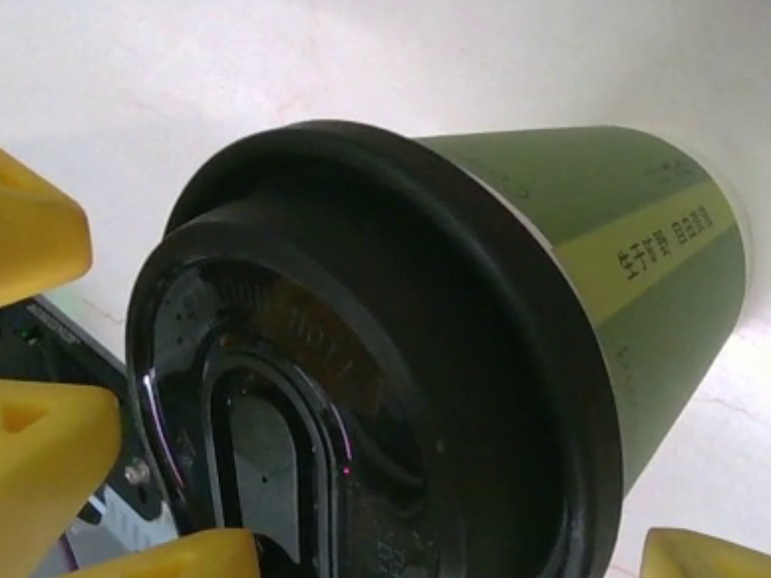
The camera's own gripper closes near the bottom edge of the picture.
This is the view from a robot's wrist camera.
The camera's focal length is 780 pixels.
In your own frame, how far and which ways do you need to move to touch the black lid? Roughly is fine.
1 cm left, then 2 cm up, then 1 cm forward
